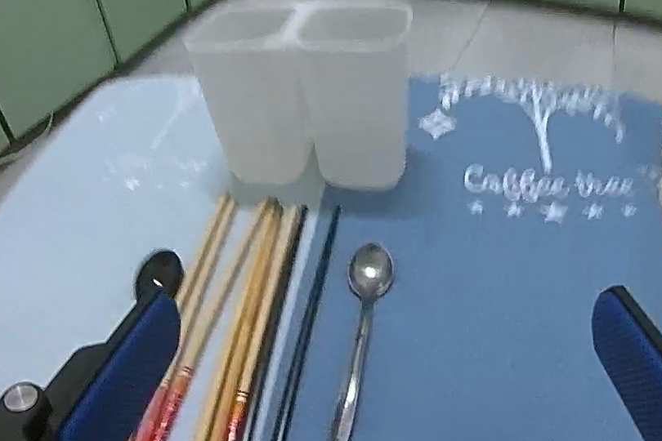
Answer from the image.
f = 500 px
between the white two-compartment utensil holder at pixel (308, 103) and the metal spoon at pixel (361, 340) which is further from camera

white two-compartment utensil holder

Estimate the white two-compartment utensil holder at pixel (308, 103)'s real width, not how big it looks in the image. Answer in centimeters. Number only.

14.3

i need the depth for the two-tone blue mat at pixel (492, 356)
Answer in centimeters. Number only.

26.3

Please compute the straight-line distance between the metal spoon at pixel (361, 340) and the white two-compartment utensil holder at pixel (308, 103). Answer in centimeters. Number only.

15.9

